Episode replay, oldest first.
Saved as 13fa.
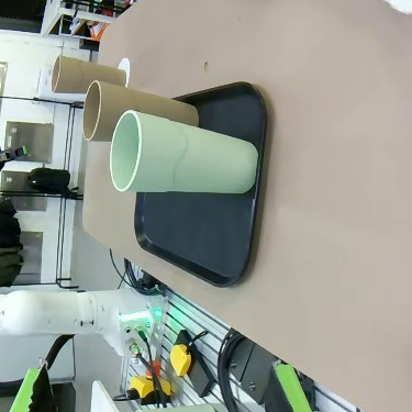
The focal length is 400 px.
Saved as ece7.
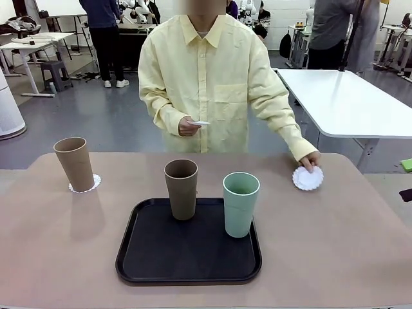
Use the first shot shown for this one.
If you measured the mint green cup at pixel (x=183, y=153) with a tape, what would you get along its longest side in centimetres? Approximately 17.2 cm.
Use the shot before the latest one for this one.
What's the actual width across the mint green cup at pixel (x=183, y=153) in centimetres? Approximately 7.3 cm.
